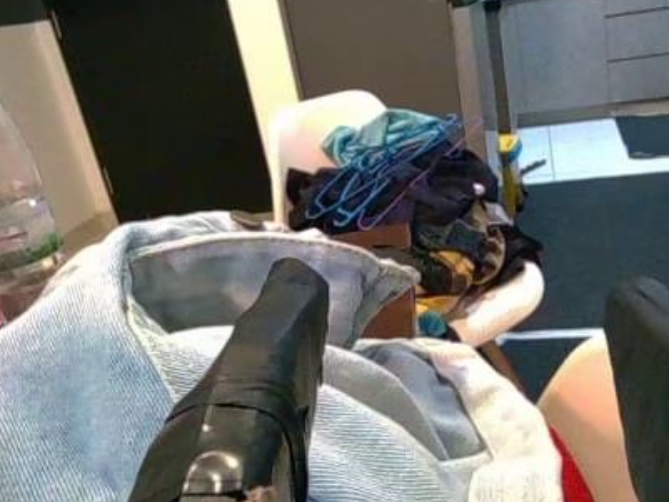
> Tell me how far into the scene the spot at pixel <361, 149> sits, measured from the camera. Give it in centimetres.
129.6
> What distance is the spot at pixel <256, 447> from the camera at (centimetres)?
6.7
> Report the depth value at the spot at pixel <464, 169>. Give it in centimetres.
114.6
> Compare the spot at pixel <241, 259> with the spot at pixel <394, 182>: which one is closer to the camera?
spot at pixel <241, 259>
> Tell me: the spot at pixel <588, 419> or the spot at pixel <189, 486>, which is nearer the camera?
spot at pixel <189, 486>
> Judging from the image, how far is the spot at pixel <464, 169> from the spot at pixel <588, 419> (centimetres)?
79.2
